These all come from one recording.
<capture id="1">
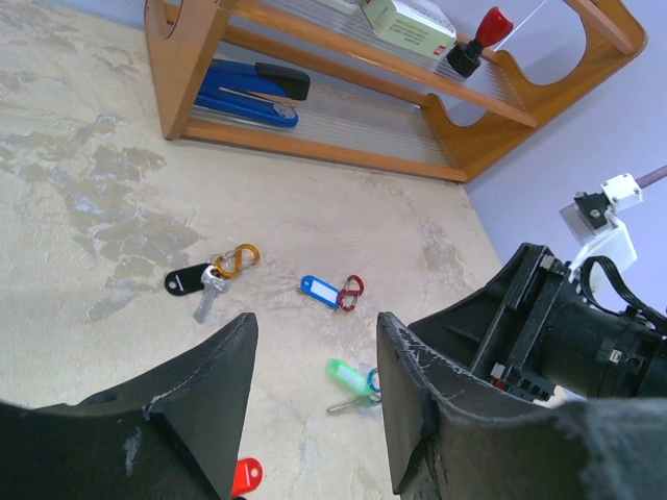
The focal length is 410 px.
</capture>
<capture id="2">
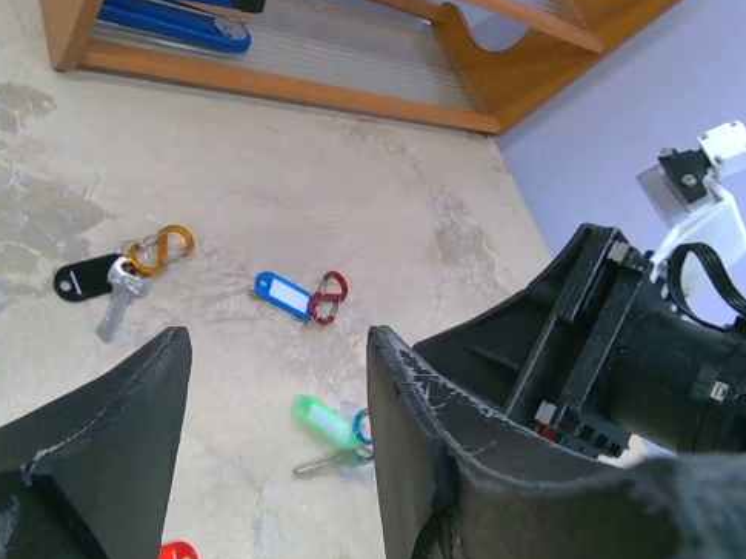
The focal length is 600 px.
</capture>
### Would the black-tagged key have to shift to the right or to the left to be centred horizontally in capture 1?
right

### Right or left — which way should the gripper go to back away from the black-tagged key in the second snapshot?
right

